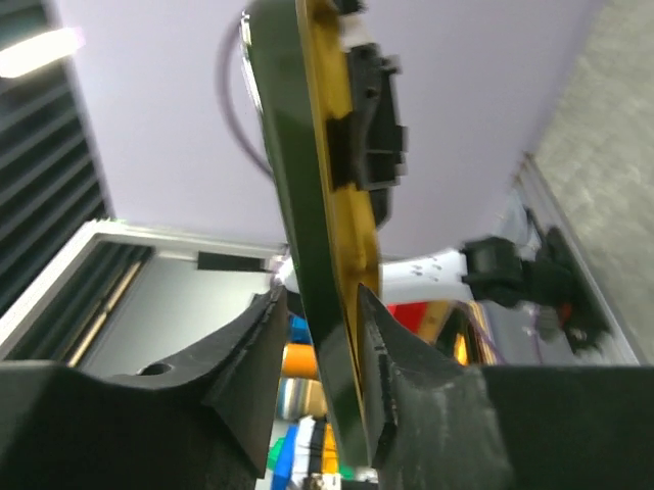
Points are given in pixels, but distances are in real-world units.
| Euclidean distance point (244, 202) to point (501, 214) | 55.2 cm. |
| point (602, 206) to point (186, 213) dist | 79.3 cm. |
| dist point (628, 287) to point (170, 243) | 86.3 cm. |
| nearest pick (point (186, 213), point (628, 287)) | Point (628, 287). |
